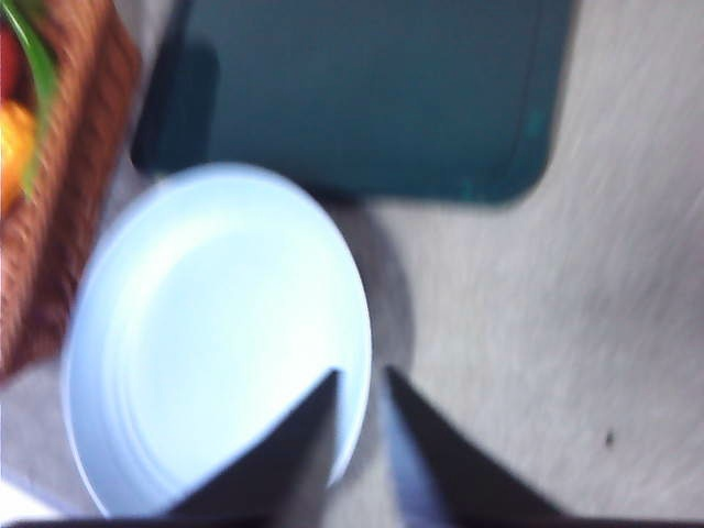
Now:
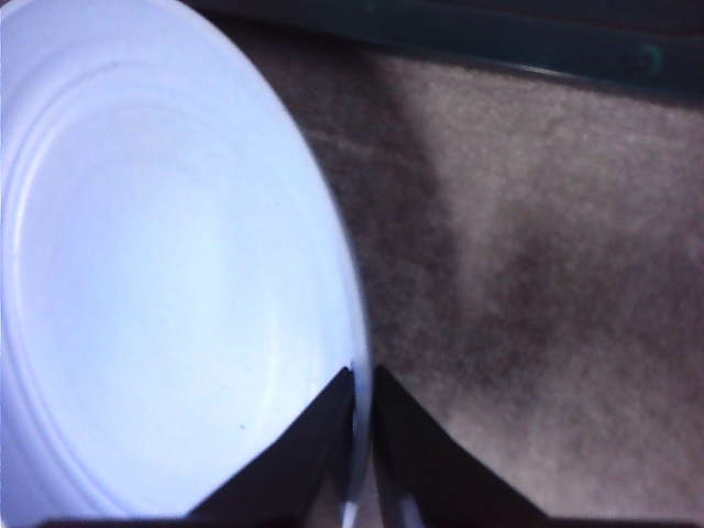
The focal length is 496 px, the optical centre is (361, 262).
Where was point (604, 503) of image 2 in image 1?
[485, 398]
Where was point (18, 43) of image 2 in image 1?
[167, 198]
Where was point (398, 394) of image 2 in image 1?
on the gripper
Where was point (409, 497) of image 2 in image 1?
on the gripper
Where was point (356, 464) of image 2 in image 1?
on the gripper
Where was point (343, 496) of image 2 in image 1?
on the gripper
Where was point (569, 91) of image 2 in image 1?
[443, 204]
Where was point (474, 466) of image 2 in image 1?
on the gripper
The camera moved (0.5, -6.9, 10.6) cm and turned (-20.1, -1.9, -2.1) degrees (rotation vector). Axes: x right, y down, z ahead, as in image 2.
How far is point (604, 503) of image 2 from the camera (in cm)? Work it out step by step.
In image 1: (485, 398)
Lens distortion: small
Without the rotation = (485, 398) rotated by (20.1, 1.9, 2.1) degrees = (496, 226)
Disparity in y = 226 - 503 = -277 px
Pixels from centre = 226 - 262 = -36 px
Depth = (focal length * move down - pixels from centre * move ahead) / disparity = (496 * (-6.9) - (-36) * 10.6) / (-277) = (-3422.4 - (-381.6)) / (-277) = -3040.8 / (-277) = 11.0 cm
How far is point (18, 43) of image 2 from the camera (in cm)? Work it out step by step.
In image 1: (167, 198)
Lens distortion: small
Without the rotation = (167, 198) rotated by (20.1, 1.9, 2.1) degrees = (170, -1)
Disparity in x = 170 - 18 = 152 px
Pixels from centre = 170 - 361 = -191 px
Depth = (focal length * move right - pixels from centre * move ahead) / disparity = (496 * 0.5 - (-191) * 10.6) / 152 = (248 - (-2024.6)) / 152 = 2272.6 / 152 = 15.0 cm
